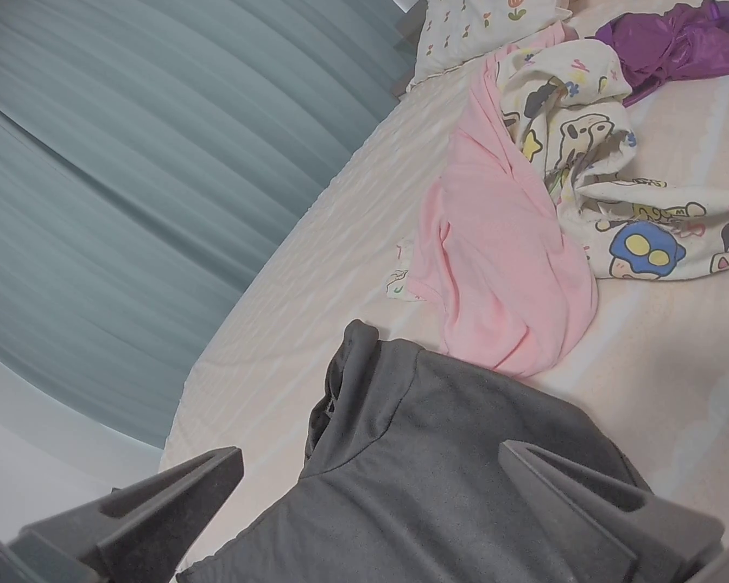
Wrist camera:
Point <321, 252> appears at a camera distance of 59.4 cm.
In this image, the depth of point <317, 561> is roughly 16.5 cm.
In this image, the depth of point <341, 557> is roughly 15.5 cm.
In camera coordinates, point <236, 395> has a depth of 52.0 cm.
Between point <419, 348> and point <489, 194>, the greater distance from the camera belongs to point <419, 348>.
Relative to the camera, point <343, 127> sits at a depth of 126.3 cm.
